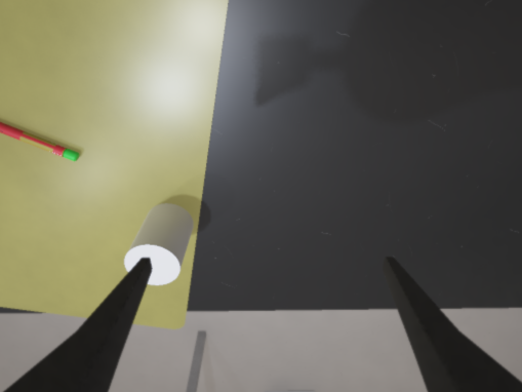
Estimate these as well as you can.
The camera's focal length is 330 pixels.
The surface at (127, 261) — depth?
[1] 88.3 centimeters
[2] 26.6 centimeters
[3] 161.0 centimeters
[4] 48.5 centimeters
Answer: 2
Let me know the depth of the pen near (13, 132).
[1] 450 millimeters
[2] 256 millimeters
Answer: 2
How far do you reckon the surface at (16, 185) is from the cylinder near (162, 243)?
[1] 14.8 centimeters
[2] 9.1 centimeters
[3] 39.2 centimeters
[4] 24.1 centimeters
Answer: 1
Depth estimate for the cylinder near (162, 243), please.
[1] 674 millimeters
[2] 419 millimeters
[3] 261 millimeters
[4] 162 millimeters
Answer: 3
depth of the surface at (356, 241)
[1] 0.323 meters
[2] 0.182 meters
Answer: 1
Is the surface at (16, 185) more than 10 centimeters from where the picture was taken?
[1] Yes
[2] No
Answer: 1
